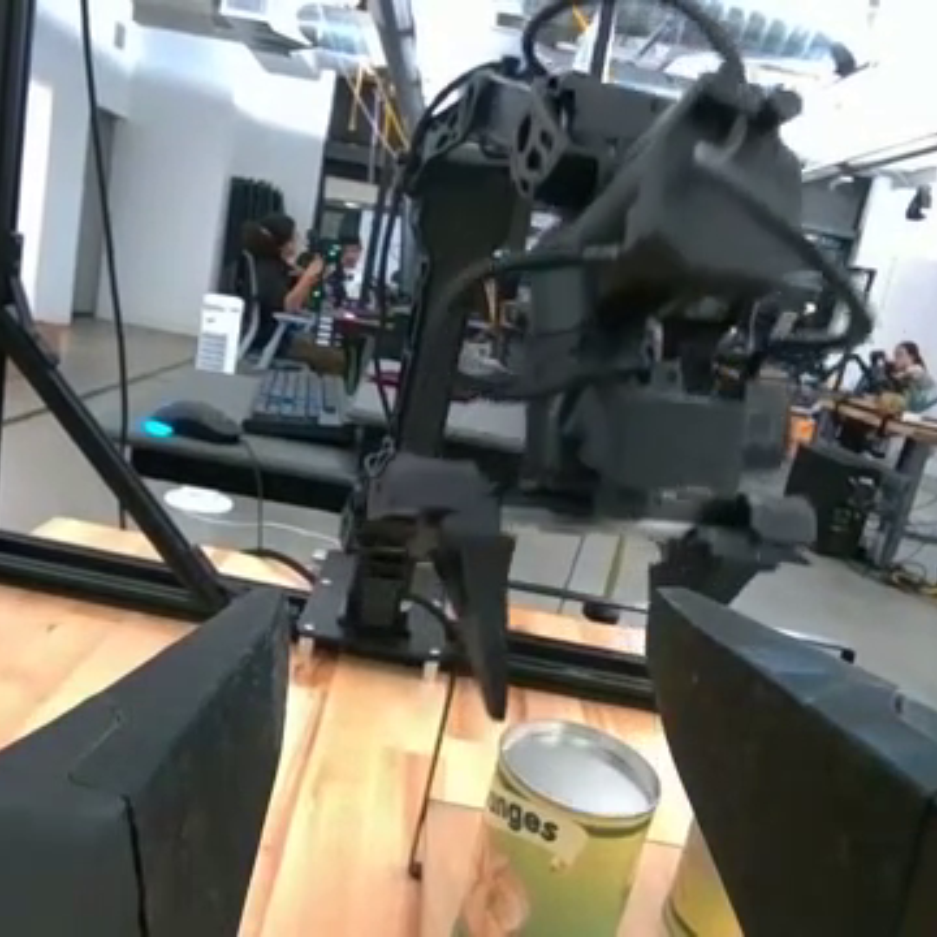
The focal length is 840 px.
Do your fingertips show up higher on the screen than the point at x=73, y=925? Yes.
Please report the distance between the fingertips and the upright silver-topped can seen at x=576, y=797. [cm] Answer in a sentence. The upright silver-topped can seen at x=576, y=797 is 25.3 cm away.
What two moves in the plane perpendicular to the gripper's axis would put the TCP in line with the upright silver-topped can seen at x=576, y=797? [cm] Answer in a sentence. In the gripper's own frame, pointing the fingers straight at the upright silver-topped can seen at x=576, y=797 calls for a shift of 5.8 cm to the right and 18.0 cm down.
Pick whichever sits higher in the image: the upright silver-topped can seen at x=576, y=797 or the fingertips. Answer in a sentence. In the image, the fingertips appear higher than the upright silver-topped can seen at x=576, y=797.
